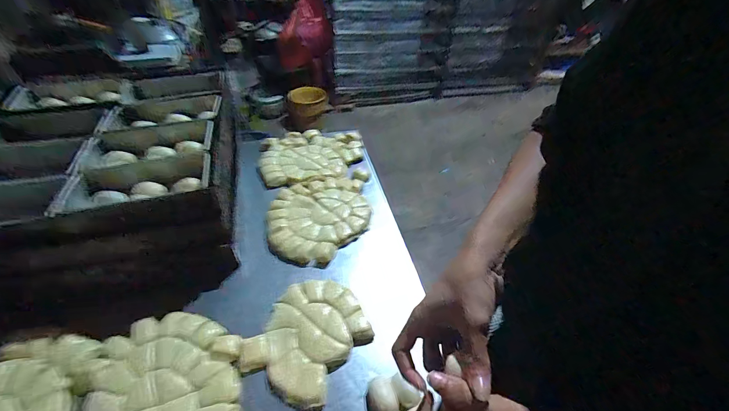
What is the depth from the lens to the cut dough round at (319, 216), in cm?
64.4
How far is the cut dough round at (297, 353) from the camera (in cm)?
47.1
